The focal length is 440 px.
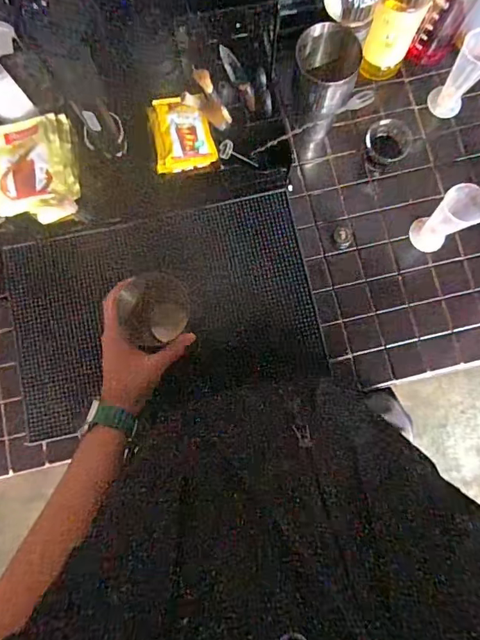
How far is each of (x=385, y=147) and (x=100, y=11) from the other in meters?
0.421

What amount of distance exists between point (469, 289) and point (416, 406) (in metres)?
0.920

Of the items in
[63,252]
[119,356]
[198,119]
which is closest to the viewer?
[119,356]

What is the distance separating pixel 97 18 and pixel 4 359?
0.473 meters

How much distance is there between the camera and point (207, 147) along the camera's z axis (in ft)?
1.888

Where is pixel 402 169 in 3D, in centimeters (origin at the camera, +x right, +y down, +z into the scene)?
(25.2, -23.4, 66.6)

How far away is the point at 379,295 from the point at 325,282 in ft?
0.267

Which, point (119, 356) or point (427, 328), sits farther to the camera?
point (427, 328)

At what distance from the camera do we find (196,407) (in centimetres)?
50.9

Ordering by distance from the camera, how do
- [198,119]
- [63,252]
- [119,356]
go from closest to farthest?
[119,356], [198,119], [63,252]

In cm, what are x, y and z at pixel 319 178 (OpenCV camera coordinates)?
(12.4, -22.0, 67.0)

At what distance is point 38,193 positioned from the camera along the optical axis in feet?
1.760

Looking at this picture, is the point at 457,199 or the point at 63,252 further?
the point at 63,252

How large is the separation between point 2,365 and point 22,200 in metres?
0.251

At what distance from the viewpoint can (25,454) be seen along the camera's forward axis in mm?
645

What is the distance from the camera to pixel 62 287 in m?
0.651

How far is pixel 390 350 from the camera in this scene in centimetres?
64.1

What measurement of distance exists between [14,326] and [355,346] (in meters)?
0.495

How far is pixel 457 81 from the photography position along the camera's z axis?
1.998ft

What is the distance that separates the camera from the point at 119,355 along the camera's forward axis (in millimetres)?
525

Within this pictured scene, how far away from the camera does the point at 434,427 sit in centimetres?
146.9

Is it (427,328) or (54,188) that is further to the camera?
(427,328)

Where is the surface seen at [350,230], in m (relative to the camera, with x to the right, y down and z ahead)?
(0.166, -0.136, 0.657)
